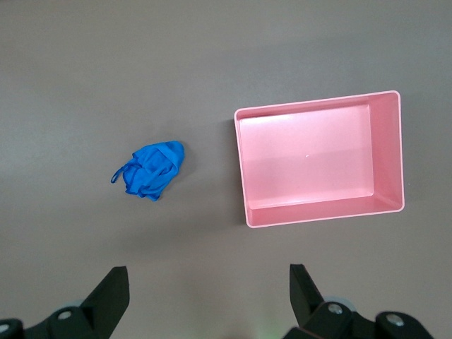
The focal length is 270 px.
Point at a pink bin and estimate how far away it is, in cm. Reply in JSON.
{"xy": [320, 159], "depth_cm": 64.7}
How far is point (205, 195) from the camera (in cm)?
66.7
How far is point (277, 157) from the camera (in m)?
0.65
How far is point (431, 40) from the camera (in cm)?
60.1
